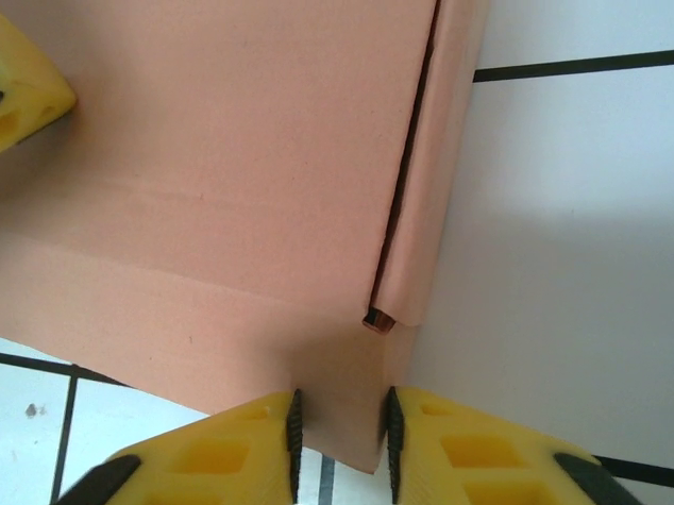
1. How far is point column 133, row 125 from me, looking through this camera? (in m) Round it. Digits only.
0.12
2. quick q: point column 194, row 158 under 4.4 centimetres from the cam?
No.
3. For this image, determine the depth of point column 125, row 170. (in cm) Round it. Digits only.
11
